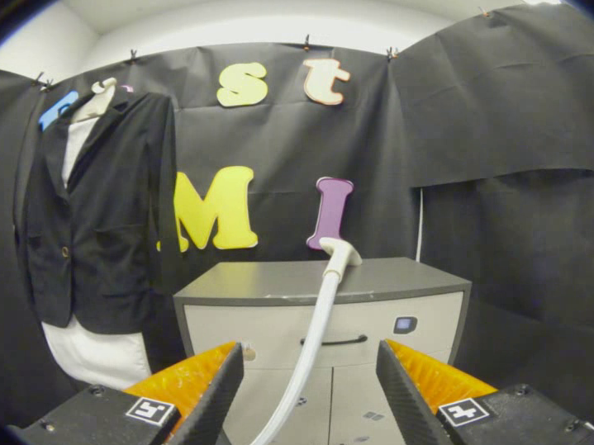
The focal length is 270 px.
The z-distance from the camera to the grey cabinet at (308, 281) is 19 inches.
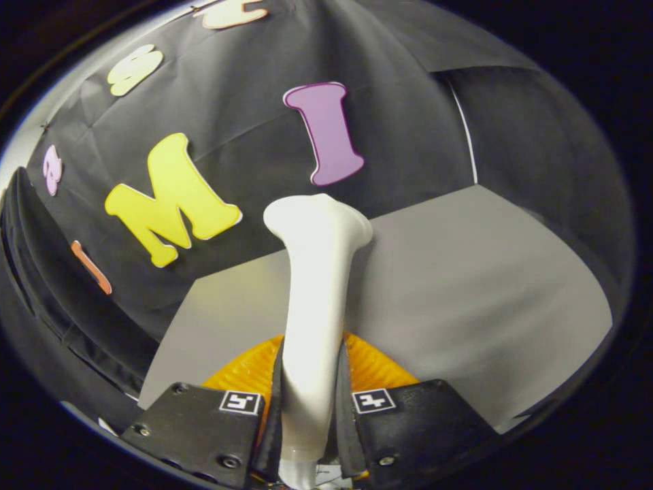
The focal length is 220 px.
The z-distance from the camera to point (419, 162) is 18 inches.
